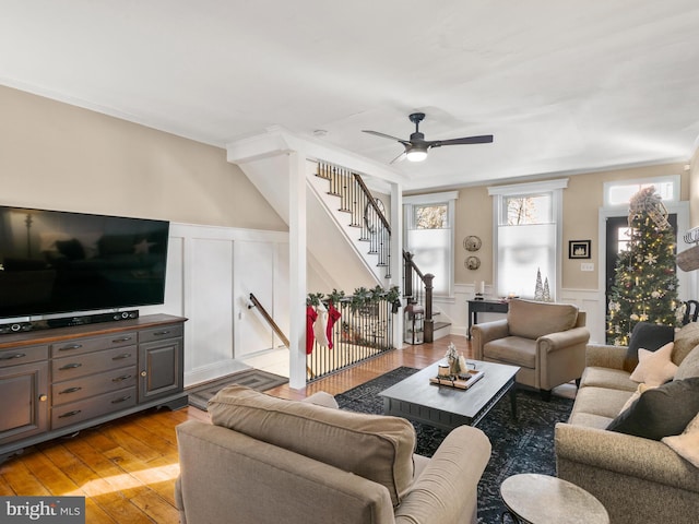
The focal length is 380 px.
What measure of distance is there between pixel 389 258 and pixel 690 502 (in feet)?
16.0

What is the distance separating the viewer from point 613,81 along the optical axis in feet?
9.84

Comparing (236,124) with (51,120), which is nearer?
(51,120)

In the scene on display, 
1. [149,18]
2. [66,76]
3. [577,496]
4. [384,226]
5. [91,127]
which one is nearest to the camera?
[577,496]

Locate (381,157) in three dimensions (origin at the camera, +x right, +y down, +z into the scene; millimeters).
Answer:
(444, -1439, 5262)

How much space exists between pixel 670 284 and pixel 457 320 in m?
3.45

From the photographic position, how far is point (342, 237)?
18.3ft

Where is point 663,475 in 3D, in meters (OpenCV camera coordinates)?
(1.37, 0.93, 1.67)

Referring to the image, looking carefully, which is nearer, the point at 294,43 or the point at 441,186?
the point at 294,43

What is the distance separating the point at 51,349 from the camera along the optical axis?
287 centimetres

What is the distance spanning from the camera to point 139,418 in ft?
11.5

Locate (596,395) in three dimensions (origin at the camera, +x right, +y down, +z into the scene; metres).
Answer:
(1.77, 0.95, 2.72)

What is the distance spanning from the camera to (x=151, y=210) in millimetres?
4039

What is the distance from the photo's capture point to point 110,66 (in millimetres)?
2795

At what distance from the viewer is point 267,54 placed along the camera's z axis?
103 inches

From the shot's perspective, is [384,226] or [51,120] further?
[384,226]

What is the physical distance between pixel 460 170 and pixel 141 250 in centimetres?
466

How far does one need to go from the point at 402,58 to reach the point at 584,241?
15.8 ft

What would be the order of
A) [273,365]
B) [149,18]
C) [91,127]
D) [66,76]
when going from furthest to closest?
[273,365] → [91,127] → [66,76] → [149,18]

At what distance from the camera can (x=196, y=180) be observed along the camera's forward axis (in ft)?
14.7

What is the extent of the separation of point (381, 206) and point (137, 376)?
560 centimetres

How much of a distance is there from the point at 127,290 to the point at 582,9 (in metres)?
4.09

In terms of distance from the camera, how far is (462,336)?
698 centimetres
